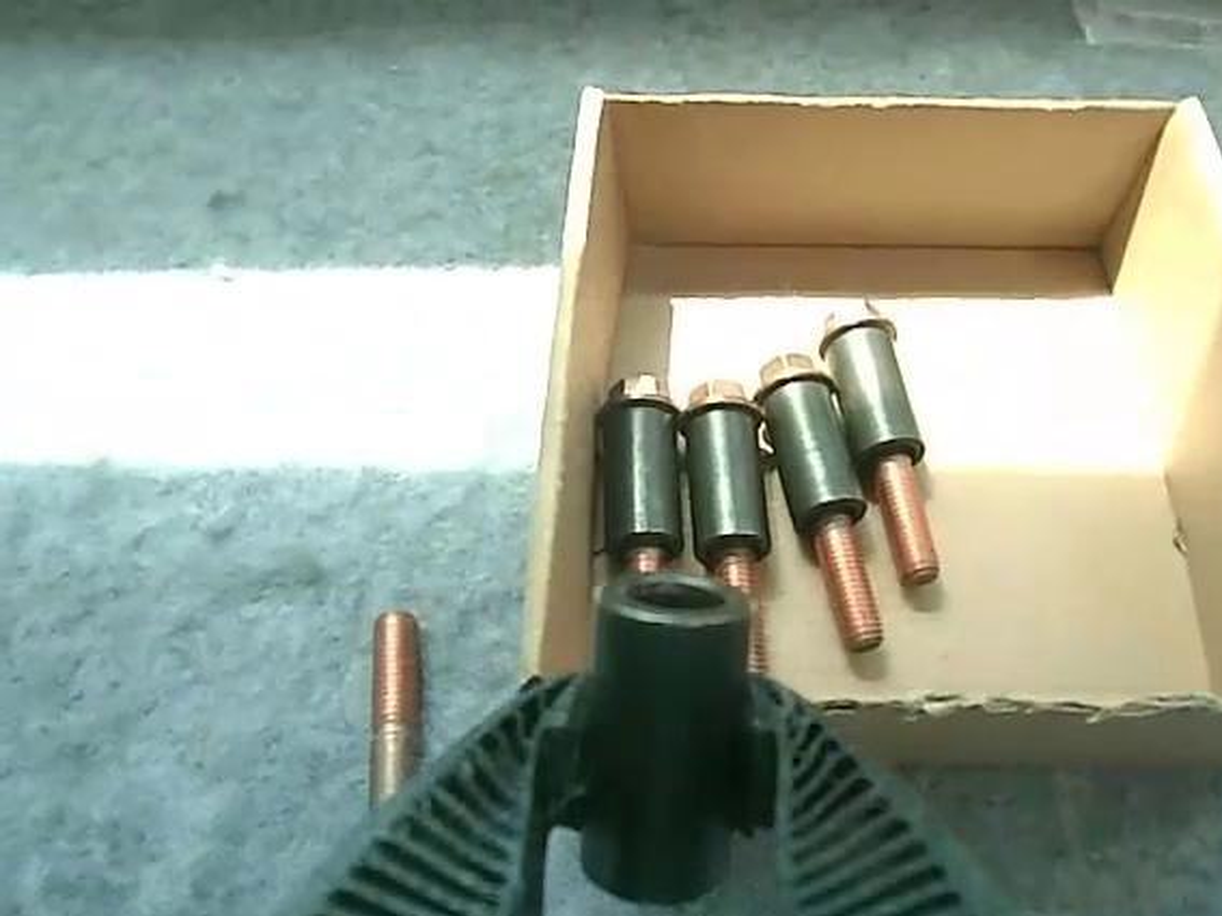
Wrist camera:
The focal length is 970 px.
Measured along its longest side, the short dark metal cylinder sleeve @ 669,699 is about 1.6 inches.
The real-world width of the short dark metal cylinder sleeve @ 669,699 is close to 0.8 inches.
